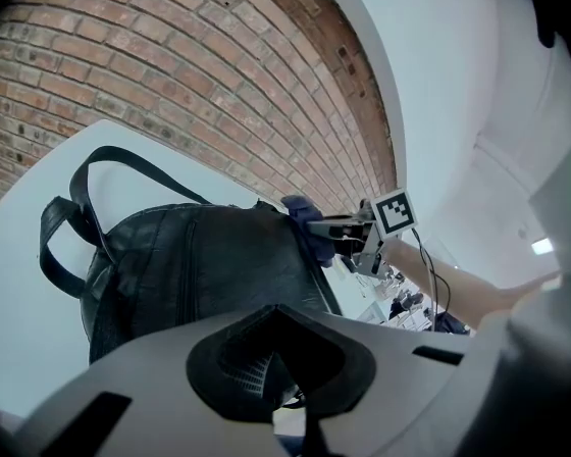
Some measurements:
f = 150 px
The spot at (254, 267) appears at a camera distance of 18.0cm.
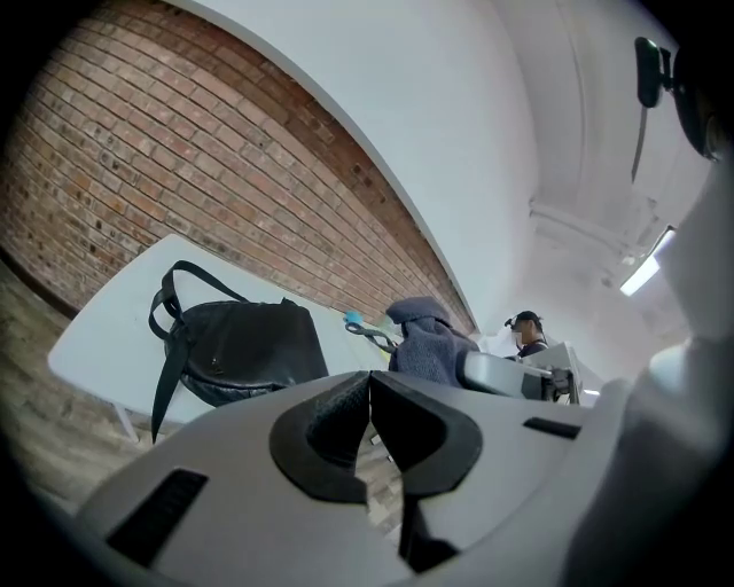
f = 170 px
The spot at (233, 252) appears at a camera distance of 58.5cm.
